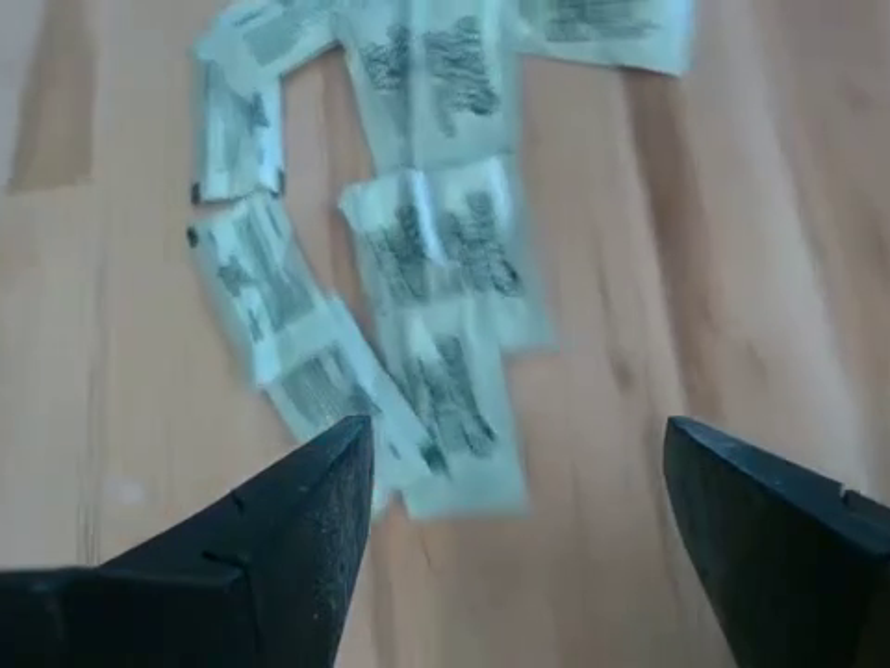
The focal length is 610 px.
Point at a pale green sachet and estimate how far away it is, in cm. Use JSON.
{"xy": [618, 34], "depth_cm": 19.6}
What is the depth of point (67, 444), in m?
0.187
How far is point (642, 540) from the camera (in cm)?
16.4
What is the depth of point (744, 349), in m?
0.172
